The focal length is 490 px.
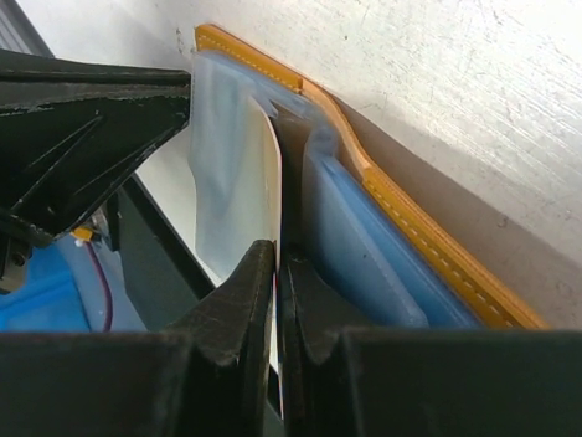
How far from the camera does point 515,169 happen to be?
9.5 cm

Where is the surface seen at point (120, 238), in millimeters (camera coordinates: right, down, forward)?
(-136, 16, 391)

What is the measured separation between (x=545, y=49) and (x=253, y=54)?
9.0 cm

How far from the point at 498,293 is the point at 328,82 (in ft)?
0.22

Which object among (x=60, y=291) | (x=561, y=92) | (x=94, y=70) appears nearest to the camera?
(x=561, y=92)

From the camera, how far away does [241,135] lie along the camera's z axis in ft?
0.54

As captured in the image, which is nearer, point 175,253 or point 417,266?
point 417,266

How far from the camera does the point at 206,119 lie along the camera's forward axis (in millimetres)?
175

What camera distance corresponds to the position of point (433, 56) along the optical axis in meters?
0.10

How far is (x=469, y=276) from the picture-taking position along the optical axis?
0.11 m

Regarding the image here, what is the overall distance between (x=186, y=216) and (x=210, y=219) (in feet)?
0.22

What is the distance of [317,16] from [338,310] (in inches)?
3.02

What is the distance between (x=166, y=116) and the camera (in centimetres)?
18.1

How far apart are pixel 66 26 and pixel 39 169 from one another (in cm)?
18.7

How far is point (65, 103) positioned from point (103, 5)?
0.11 metres

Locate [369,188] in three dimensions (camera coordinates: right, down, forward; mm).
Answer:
(19, -8, 122)

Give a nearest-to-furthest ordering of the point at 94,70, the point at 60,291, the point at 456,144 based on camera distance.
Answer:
the point at 456,144 → the point at 94,70 → the point at 60,291

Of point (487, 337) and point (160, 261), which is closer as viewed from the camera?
point (487, 337)

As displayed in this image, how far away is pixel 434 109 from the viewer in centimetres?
10.6

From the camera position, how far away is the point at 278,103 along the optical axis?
0.15 metres

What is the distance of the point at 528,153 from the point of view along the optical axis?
0.09 meters

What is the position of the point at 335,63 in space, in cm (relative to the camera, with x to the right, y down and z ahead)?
(1.2, -4.0, 12.5)

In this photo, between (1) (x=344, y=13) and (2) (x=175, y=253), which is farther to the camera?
(2) (x=175, y=253)
